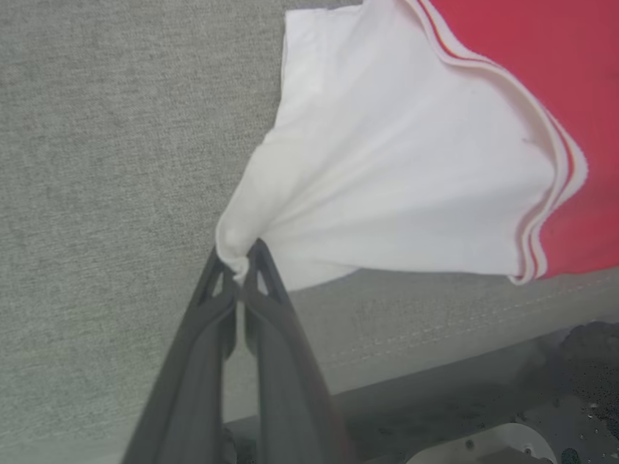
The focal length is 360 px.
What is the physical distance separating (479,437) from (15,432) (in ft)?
1.328

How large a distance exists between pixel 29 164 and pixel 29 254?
3.7 cm

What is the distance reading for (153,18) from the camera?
150 millimetres

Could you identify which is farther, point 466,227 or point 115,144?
point 466,227

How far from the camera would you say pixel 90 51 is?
0.463ft

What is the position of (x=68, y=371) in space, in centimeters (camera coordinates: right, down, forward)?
(-9.7, 5.7, 13.3)

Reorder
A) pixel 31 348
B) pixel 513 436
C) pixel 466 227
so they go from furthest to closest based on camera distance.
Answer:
1. pixel 513 436
2. pixel 466 227
3. pixel 31 348

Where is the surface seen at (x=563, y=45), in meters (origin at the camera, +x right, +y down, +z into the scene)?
(0.131, -0.096, 0.197)

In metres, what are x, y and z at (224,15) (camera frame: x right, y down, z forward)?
(-0.039, -0.100, 0.158)

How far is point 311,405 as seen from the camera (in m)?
0.060

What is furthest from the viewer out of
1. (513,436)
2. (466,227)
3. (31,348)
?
(513,436)

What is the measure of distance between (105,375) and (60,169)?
8.8cm

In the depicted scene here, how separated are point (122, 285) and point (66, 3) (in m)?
0.130

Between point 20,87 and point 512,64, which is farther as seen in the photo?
point 512,64

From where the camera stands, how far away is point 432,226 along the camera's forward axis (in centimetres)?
16.5

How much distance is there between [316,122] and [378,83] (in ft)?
0.111

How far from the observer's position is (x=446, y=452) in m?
0.372

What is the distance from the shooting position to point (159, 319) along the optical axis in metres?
0.142

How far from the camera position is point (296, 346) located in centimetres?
6.9

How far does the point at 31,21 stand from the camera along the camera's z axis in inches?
5.38

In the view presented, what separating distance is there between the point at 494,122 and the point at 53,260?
199 millimetres

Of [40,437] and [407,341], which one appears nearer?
[40,437]

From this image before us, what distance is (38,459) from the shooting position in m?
0.136
